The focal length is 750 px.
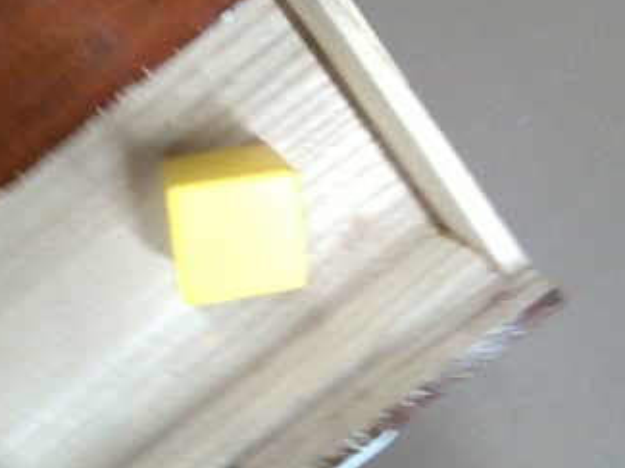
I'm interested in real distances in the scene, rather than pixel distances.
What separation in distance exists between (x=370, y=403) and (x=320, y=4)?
158mm

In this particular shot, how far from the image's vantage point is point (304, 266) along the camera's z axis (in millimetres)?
292

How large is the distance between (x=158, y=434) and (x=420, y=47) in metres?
0.268

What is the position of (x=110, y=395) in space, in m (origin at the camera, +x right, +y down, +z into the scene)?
(-0.094, 0.075, 0.337)

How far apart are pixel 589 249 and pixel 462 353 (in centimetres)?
23.9

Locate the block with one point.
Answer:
[233, 224]

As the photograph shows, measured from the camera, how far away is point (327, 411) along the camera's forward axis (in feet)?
1.050

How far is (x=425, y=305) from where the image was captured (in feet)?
1.069

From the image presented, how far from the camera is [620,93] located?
0.486m

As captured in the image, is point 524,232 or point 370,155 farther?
point 524,232

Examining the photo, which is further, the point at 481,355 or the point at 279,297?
the point at 279,297

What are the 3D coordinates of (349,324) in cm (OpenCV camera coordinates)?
(1.5, 4.1, 34.2)

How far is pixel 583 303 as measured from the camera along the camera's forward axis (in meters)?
0.518

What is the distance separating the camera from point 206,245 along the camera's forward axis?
0.917 feet

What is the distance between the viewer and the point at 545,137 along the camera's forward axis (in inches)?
19.03

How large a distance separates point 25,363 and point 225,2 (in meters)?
0.194

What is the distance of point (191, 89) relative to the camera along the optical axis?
1.016ft
